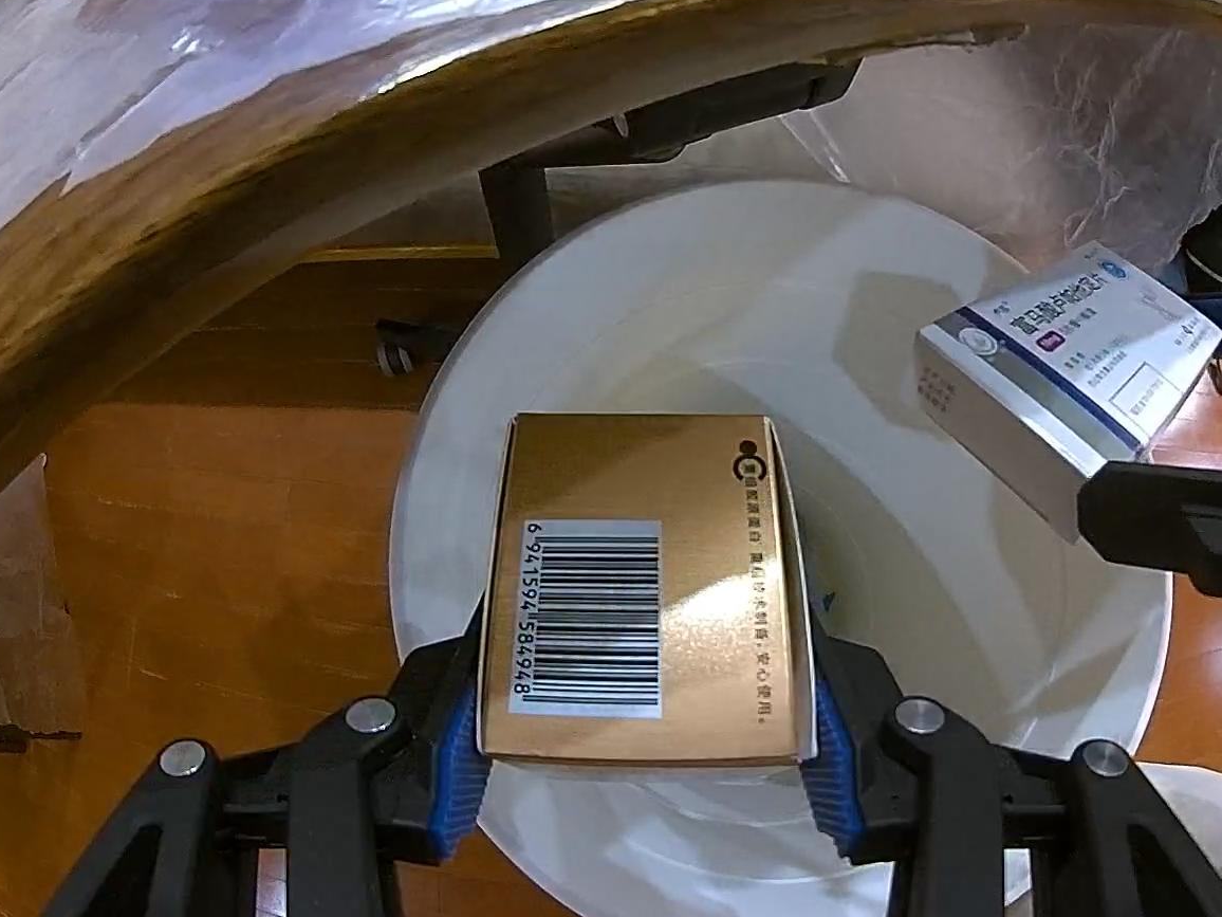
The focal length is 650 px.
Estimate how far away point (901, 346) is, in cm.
24.2
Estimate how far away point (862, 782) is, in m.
0.06
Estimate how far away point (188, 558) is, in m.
0.78
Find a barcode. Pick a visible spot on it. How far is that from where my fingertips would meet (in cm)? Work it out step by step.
Where the fingertips would meet: pixel (638, 610), depth ≈ 13.1 cm
Barcode: pixel (585, 644), depth ≈ 7.8 cm
Ahead = object depth - fingertip depth = 7.8 - 13.1 = -5.3 cm
Right of the fingertips ≈ -0.7 cm
Down from the fingertips ≈ -1.0 cm
Distance = √(ahead² + right² + down²) = √((-5.3)² + (-0.7)² + (-1.0)²) = 5.4 cm
